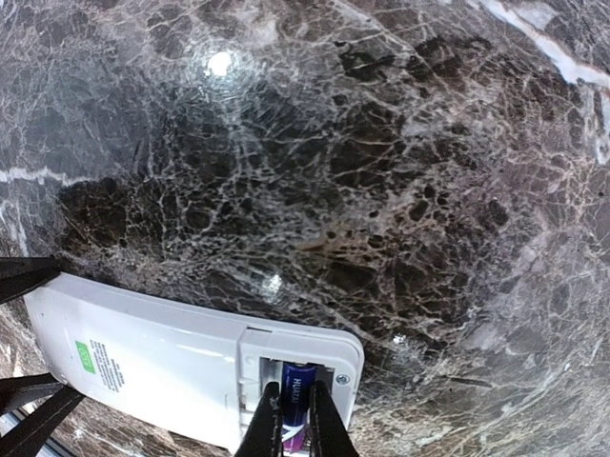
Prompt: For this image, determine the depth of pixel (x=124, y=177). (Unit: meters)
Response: around 0.096 meters

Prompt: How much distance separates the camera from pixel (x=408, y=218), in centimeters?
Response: around 8.2 centimeters

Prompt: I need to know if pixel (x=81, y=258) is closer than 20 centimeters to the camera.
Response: yes

